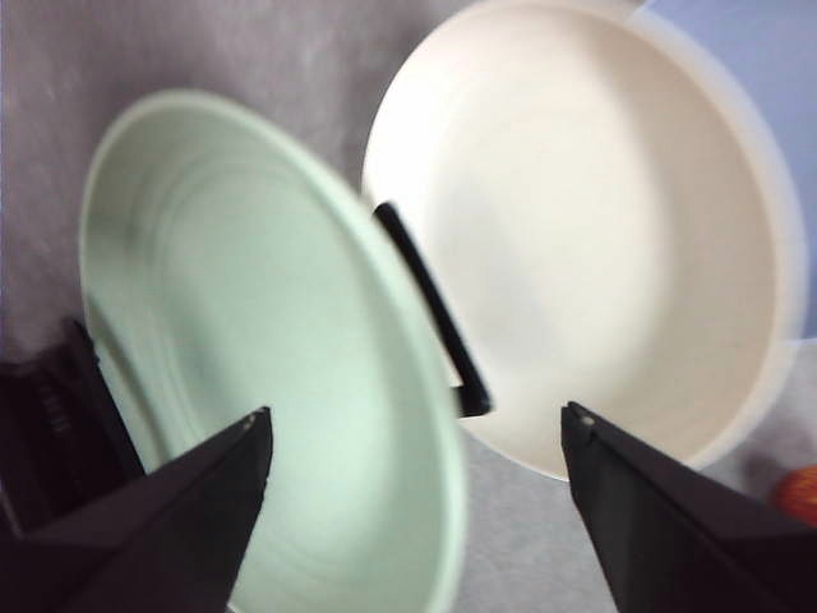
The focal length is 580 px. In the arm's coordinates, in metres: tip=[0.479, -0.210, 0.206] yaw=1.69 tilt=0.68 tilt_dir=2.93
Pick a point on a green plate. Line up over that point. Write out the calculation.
Green plate: at (245, 287)
Going straight down, the gripper lands at: (373, 439)
Offset right in the picture ≈ -0.044 m
Offset up in the picture ≈ 0.056 m
Picture right, in the arm's axes = (cos(yaw), sin(yaw)) = (cos(1.69), sin(1.69)) = (-0.119, 0.993)
Picture up, in the arm's axes = (-sin(yaw), cos(yaw)) = (-0.993, -0.119)
Move = offset right * picture right + offset up * picture up = -0.044 * (-0.119, 0.993) + 0.056 * (-0.993, -0.119) = (-0.050, -0.050) m
New position = tip + move = (0.479, -0.210) + (-0.050, -0.050) = (0.429, -0.260) m
Distance to move = sqrt((-0.050)^2 + (-0.050)^2) = 0.071 m
Already lined up (within 0.02 m)? 0.071 >= 0.02, so no
